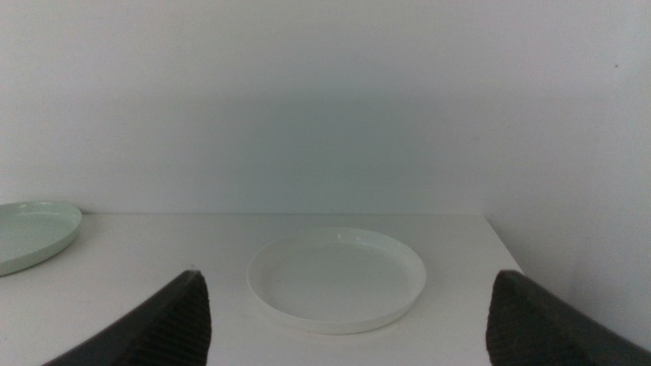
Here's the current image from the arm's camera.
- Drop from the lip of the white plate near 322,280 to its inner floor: 0.6 inches
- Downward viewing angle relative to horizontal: 20°
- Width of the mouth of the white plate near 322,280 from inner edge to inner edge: 7.1 inches
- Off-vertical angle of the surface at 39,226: 89°
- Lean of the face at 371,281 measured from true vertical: 89°
